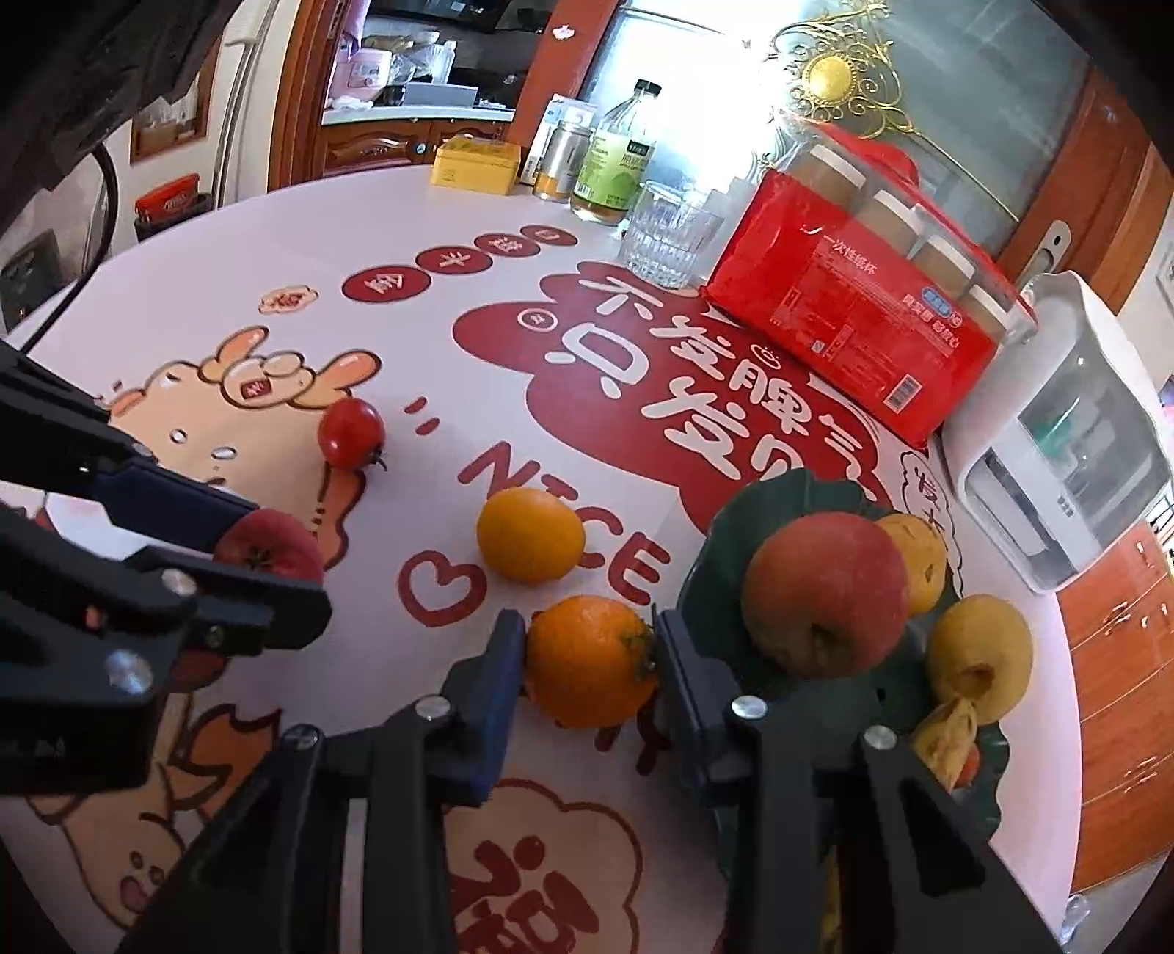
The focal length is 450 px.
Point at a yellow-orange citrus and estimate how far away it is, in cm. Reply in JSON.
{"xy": [530, 535], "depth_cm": 14.0}
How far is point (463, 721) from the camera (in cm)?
7.3
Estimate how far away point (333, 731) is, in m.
0.105
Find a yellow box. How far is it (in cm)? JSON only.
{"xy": [475, 163], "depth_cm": 39.9}
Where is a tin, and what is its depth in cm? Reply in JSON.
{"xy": [560, 163], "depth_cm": 43.5}
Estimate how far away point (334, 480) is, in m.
0.154
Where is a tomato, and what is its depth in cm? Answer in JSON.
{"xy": [351, 432], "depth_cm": 14.6}
